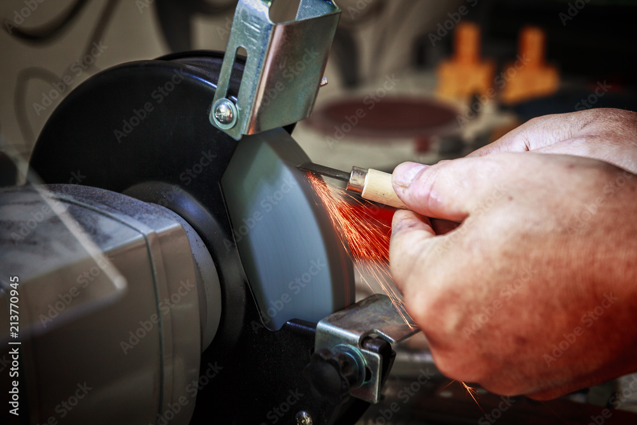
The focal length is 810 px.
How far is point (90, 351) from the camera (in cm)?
33.2
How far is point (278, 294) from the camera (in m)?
0.392
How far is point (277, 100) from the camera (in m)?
0.362
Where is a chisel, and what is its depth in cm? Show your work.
Location: (361, 183)
Endpoints: (300, 164), (408, 208)
Size in pixels = √((408 − 300)² + (208 − 164)²) = 117 px
Real size ≈ 5.5 cm
Depth = focal length × real size / size in pixels = 810 × 5.5 / 117 = 38.1 cm
